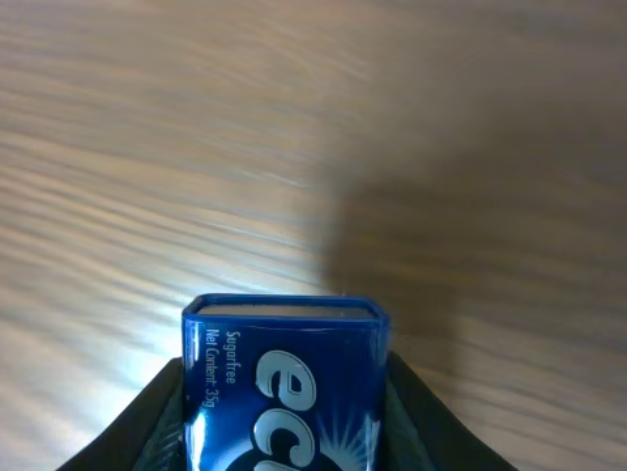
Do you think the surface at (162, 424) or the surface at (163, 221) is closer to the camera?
The surface at (162, 424), by the look of it.

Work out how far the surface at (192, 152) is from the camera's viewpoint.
Depth: 0.145 metres.

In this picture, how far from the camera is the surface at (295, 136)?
Close to 0.138 metres.

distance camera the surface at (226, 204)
Roughly 0.144 metres from the viewpoint.

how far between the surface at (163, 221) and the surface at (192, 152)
roughly 0.027 metres

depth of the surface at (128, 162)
Close to 0.150 metres.

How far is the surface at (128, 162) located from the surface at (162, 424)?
Roughly 0.111 metres in a straight line.

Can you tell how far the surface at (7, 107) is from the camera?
0.160 metres.

